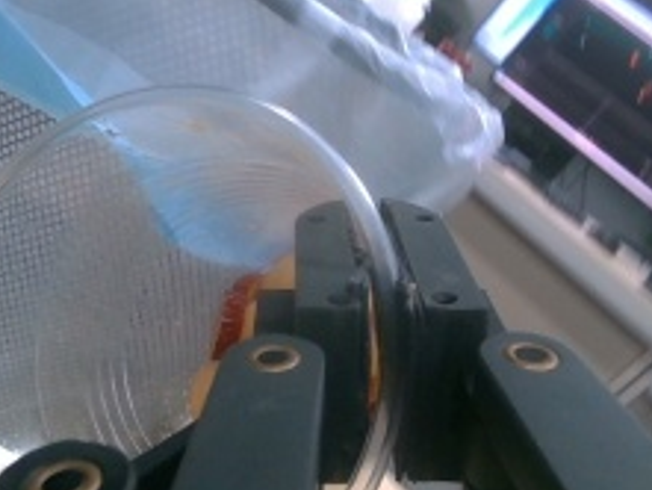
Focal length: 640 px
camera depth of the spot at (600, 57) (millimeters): 1731
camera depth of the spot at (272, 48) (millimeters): 175
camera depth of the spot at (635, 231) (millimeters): 1810
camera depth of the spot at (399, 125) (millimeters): 195
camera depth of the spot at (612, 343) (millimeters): 1484
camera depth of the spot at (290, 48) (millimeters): 176
